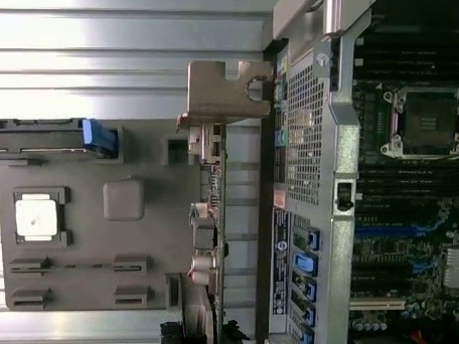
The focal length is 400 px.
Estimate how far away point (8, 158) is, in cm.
39.7
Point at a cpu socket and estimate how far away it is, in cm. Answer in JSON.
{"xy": [428, 115], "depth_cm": 41.8}
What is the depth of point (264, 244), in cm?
43.5
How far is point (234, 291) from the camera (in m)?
0.457
